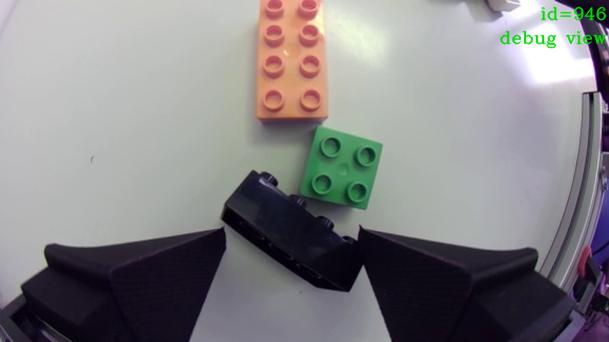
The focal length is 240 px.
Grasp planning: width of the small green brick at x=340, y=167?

about 0.032 metres

